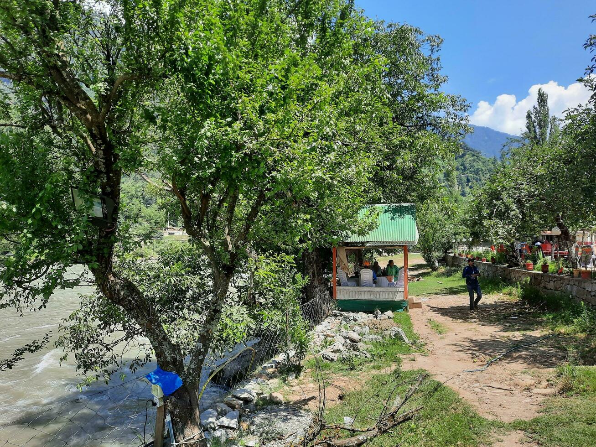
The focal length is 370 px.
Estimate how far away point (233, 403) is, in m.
6.598
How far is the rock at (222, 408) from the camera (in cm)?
643.4
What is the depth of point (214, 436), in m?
5.383
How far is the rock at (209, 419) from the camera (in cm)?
607.2
